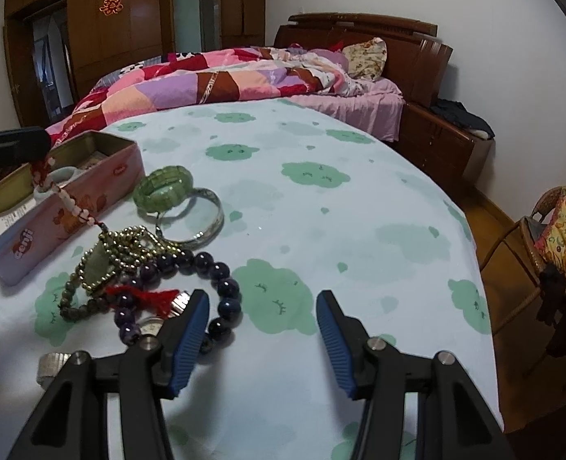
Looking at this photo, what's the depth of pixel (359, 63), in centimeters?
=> 134.2cm
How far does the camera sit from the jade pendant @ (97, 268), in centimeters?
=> 14.7cm
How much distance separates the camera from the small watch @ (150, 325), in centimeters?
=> 12.5cm
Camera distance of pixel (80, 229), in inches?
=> 7.1in
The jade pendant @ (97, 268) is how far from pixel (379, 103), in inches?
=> 58.2in
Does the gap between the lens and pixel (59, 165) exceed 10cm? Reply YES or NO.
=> YES
